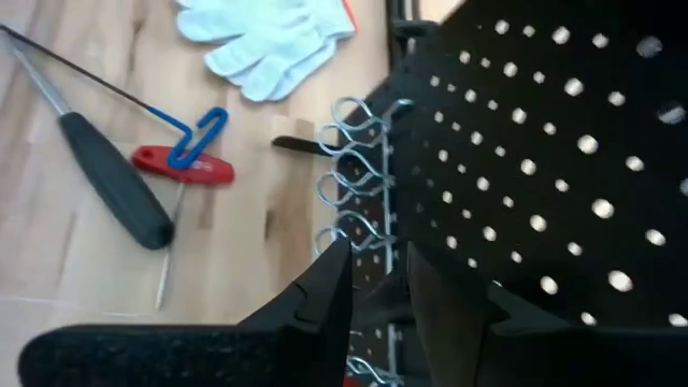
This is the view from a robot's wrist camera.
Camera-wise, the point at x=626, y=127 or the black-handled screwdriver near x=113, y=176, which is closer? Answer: The point at x=626, y=127
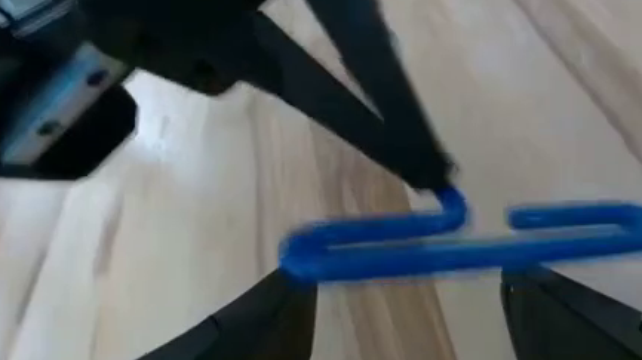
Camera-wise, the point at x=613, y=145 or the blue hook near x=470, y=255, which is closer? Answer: The blue hook near x=470, y=255
